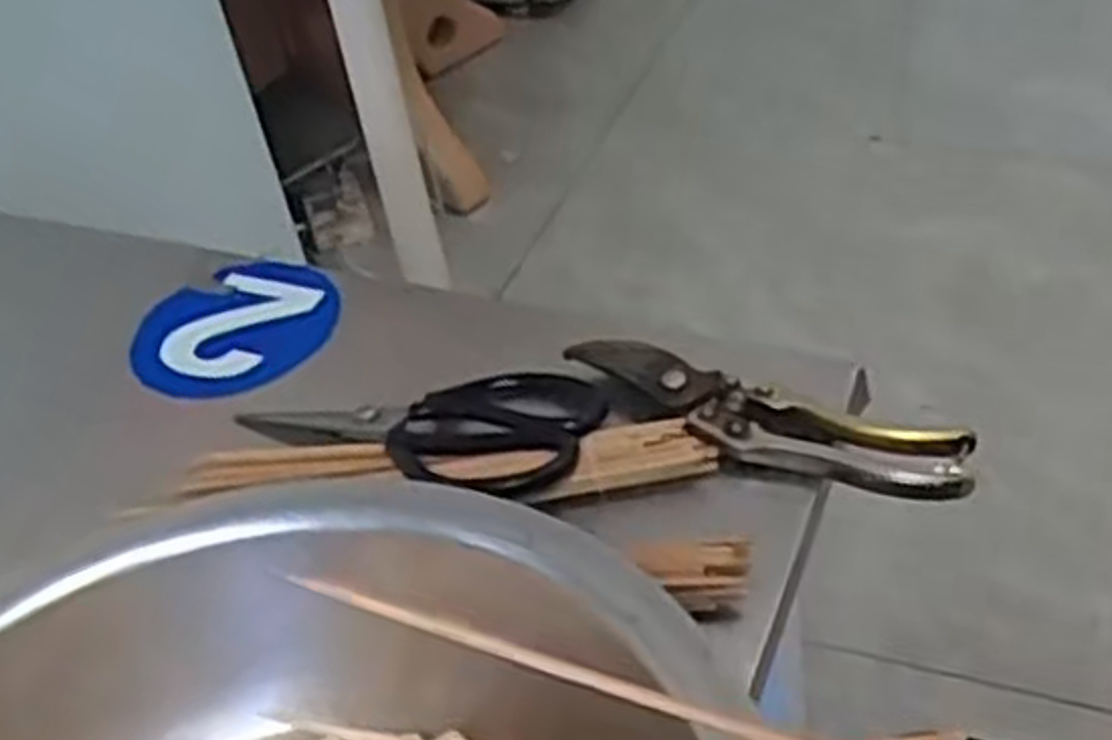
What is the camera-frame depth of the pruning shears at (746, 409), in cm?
61.1
